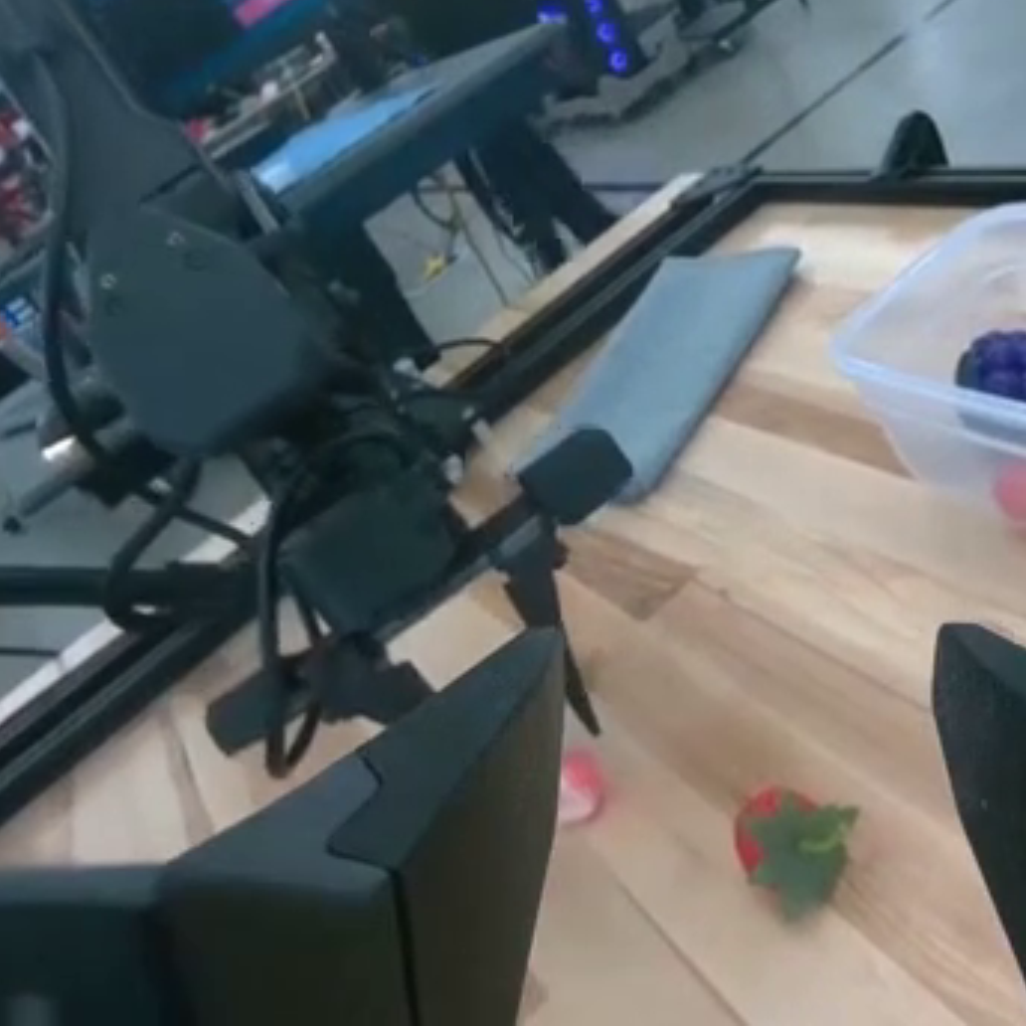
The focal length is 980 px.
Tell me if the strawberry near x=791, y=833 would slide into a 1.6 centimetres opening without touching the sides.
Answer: no
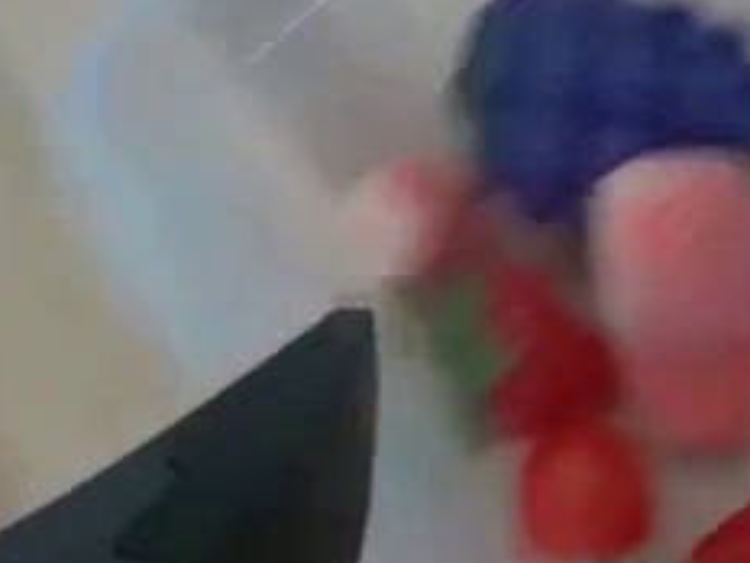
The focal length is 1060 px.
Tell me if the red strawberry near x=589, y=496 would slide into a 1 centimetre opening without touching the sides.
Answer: no
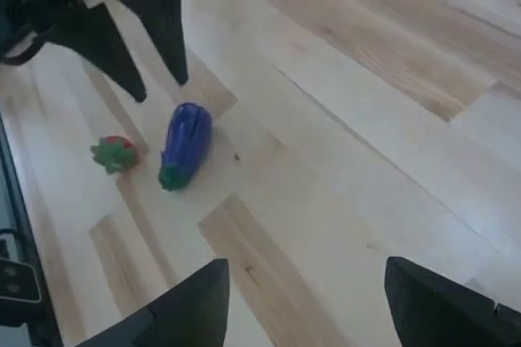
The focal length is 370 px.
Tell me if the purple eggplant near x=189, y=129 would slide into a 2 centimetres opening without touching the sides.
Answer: no
